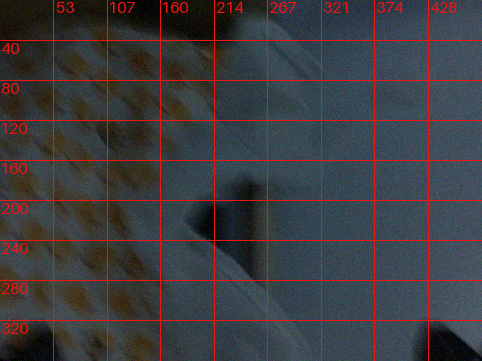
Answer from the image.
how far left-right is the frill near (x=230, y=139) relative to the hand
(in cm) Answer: 0.7 centimeters to the left
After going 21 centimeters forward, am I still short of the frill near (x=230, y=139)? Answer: nope
